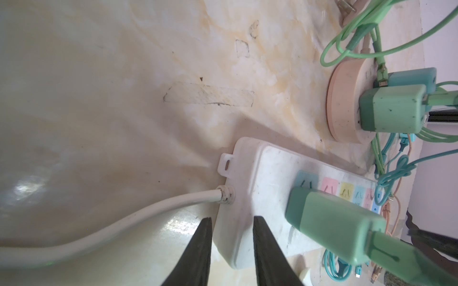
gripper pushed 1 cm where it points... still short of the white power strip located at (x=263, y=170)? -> yes
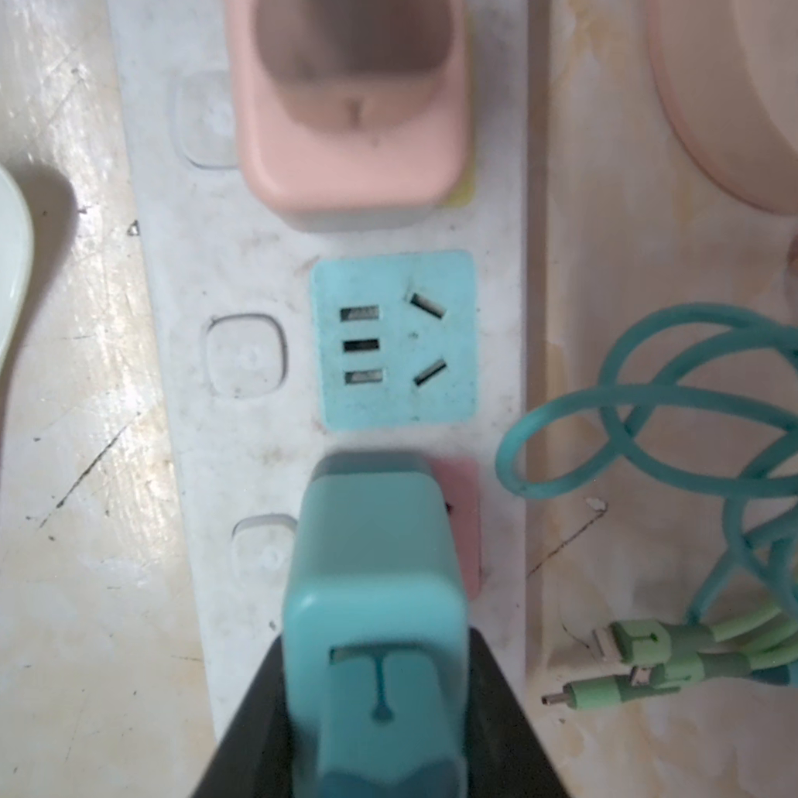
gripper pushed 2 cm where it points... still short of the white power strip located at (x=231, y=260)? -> yes
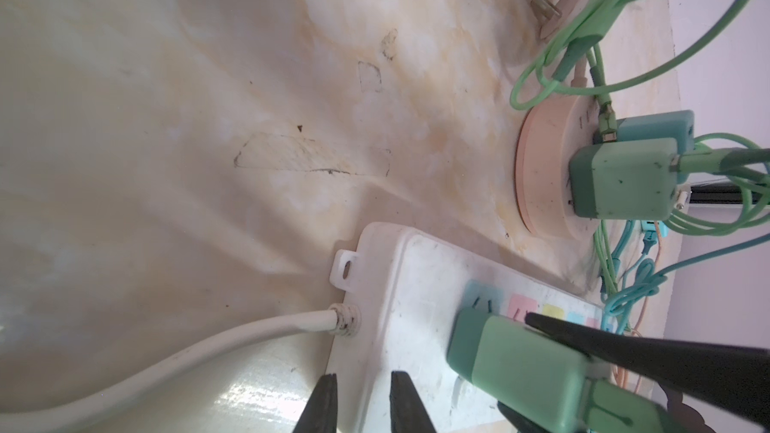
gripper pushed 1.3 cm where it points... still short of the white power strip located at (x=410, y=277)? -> yes
